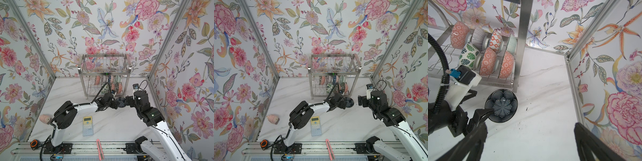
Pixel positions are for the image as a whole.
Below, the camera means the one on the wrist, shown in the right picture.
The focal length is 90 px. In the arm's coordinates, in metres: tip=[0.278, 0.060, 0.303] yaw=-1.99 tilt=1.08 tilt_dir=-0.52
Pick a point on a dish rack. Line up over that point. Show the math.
Dish rack: at (524, 41)
Where the gripper would land: (514, 138)
Error right in the picture ≈ -0.006 m (measured in the arm's xy plane; from this camera angle, the point appears right of the landing spot)
Error up in the picture ≈ 0.171 m
Picture right, in the arm's axes = (cos(yaw), sin(yaw)) = (cos(-1.99), sin(-1.99)) = (-0.407, -0.913)
Picture up, in the arm's axes = (-sin(yaw), cos(yaw)) = (0.913, -0.407)
Move = error right * picture right + error up * picture up = -0.006 * (-0.407, -0.913) + 0.171 * (0.913, -0.407) = (0.159, -0.064) m
Goal = tip + move = (0.278, 0.060) + (0.159, -0.064) = (0.437, -0.004) m
Length of the move = sqrt(0.159^2 + (-0.064)^2) = 0.171 m
Lined up before moving (within 0.02 m)? 0.171 >= 0.02, so no
